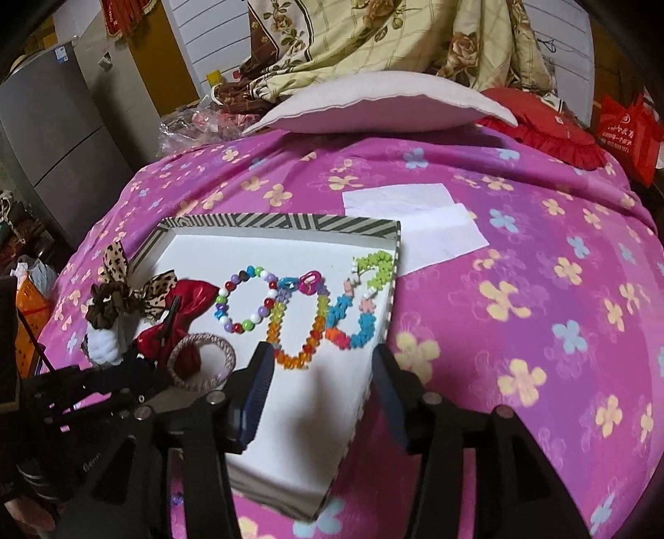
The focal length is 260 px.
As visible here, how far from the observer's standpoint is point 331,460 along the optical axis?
13.9 centimetres

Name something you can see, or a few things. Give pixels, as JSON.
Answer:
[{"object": "magenta flowered bedspread", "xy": [539, 332]}]

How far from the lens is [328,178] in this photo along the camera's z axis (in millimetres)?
338

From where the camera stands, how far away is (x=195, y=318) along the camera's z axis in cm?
23.6

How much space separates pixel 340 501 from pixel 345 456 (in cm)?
3.9

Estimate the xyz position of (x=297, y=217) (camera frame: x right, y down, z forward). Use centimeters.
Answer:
(-2.2, -6.4, 24.1)

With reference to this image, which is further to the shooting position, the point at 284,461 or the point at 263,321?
the point at 263,321

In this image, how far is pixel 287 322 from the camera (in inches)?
8.30

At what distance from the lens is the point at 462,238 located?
0.725ft

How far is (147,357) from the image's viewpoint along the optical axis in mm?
196

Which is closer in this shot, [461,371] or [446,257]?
[461,371]

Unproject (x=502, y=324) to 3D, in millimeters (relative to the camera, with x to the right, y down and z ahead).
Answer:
(147, 33, 165)

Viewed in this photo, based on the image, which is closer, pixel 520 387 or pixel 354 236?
pixel 520 387

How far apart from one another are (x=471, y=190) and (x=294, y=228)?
0.229 metres

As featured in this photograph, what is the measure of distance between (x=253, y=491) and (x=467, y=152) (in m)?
0.444

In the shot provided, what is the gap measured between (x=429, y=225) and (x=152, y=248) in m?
0.363

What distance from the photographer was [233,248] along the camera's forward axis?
0.938 feet

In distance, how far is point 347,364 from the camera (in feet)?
0.584
